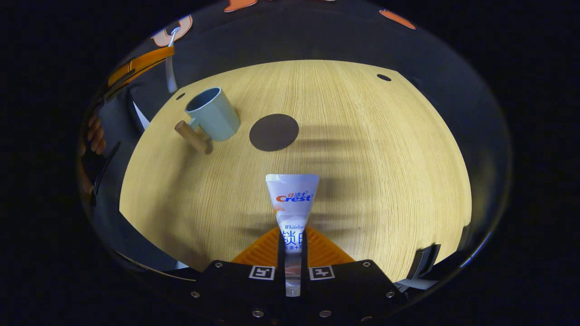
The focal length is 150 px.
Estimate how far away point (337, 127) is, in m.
0.22
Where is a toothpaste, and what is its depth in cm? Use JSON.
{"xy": [291, 187], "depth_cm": 12.4}
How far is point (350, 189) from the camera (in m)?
0.18
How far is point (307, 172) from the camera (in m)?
0.20
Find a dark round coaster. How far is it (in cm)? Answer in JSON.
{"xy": [274, 129], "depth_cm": 23.4}
